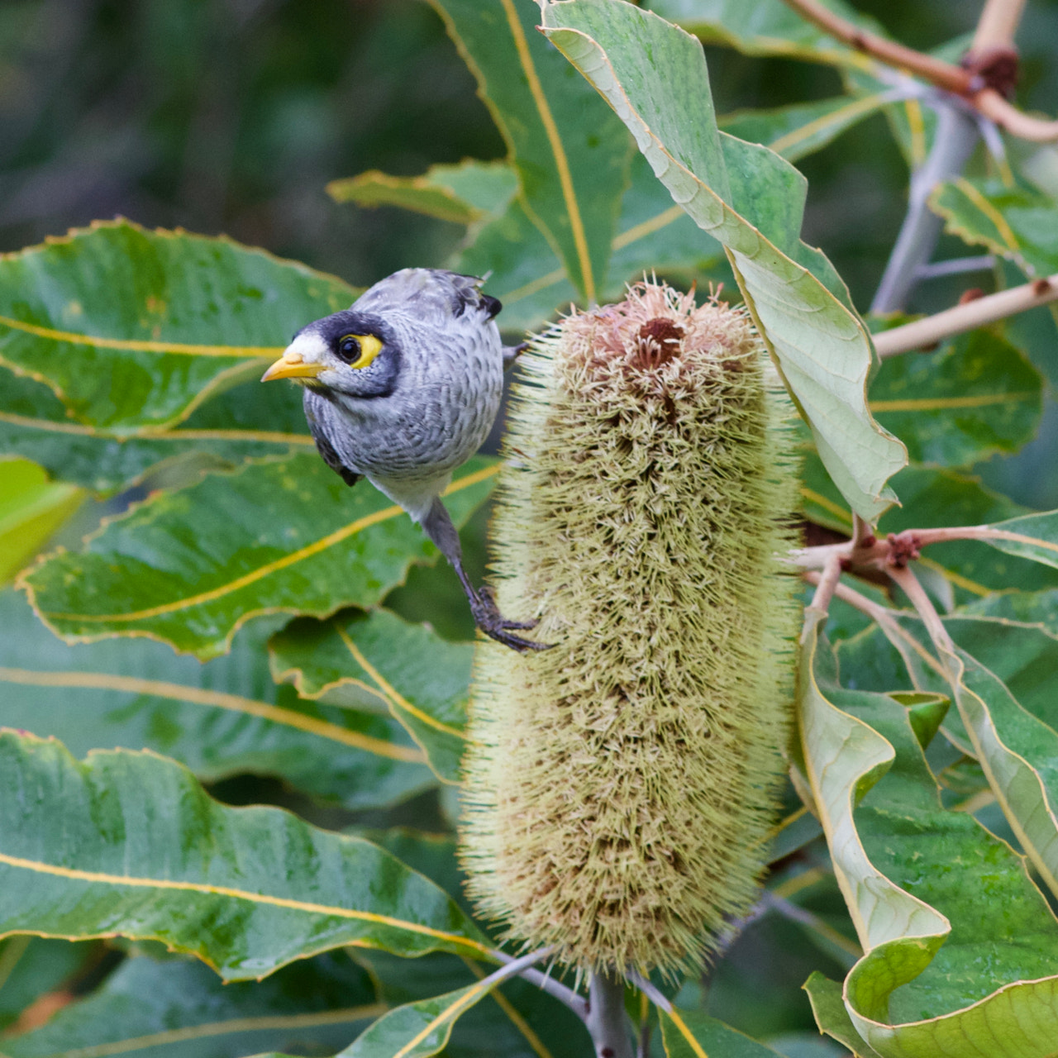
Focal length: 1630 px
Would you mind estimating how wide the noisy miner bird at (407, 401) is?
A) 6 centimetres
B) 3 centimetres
A) 6 centimetres
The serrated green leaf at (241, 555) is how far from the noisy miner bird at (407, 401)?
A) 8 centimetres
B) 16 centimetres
A) 8 centimetres
